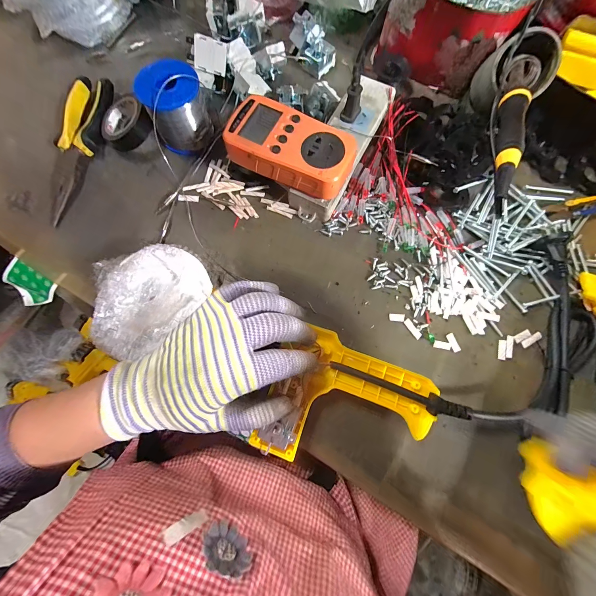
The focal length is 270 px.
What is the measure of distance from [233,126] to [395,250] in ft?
0.712

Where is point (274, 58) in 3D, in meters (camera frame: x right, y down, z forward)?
(-0.029, -0.297, 0.333)

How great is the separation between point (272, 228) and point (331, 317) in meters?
0.125

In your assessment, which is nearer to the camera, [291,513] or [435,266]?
[291,513]

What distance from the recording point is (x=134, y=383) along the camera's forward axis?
202 mm

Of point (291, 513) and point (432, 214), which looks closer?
point (291, 513)

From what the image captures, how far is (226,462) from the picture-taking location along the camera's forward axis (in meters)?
0.270

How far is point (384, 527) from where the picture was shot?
320 mm

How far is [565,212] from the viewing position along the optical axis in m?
0.315

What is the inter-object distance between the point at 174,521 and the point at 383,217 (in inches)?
13.17

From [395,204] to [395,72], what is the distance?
186 mm

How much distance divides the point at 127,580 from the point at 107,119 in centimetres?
42.9

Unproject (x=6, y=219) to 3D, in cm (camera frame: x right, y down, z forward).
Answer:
(-32.8, -8.8, 30.3)

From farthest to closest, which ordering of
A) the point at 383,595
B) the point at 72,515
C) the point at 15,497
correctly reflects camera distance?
1. the point at 383,595
2. the point at 15,497
3. the point at 72,515

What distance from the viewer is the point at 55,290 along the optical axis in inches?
11.63

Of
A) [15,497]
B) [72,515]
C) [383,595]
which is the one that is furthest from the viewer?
[383,595]

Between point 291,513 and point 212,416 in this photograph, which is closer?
point 212,416

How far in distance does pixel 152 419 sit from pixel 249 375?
85mm

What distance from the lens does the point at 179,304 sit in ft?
0.854

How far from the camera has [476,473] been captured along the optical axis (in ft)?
0.849

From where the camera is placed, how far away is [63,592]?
13.9 centimetres

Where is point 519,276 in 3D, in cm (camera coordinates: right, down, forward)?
(25.3, -2.5, 30.6)

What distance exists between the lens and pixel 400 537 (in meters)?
0.312
